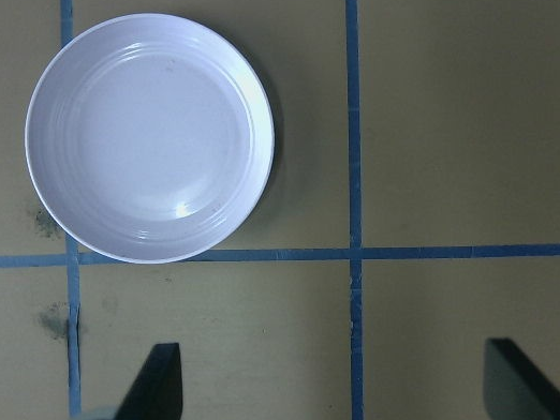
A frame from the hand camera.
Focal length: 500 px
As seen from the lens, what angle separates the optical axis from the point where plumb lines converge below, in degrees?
6
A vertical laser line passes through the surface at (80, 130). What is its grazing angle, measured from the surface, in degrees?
76
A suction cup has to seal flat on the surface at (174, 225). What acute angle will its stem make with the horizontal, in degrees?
71
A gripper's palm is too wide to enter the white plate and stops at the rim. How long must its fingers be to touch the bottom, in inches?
1
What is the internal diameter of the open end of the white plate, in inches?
7
